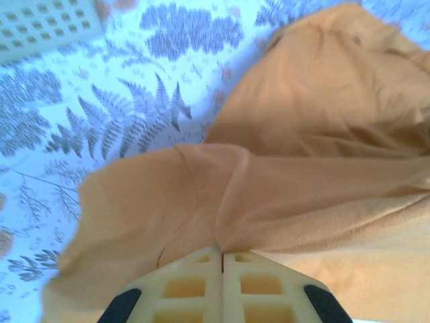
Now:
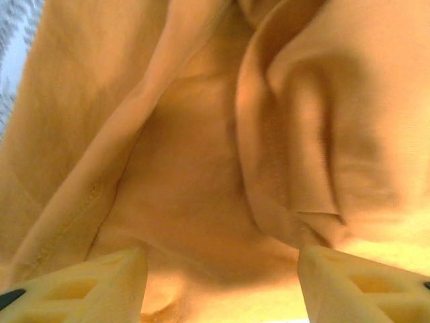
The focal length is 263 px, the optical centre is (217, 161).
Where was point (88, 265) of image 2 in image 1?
on the gripper
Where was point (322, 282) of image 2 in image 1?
on the gripper
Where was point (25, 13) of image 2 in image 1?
[139, 131]
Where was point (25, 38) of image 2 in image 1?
[138, 143]
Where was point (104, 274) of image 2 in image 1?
on the gripper
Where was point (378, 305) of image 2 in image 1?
on the gripper
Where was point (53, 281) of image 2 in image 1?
on the gripper
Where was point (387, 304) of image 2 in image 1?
on the gripper
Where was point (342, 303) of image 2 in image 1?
on the gripper
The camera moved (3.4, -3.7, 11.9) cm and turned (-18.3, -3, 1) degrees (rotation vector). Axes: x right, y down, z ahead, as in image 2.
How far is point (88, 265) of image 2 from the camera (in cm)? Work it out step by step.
In image 1: it moves with the camera, so can't triangulate
Depth ≈ 7.7 cm
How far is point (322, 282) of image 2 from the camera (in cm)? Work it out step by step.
In image 1: it moves with the camera, so can't triangulate
Depth ≈ 7.4 cm
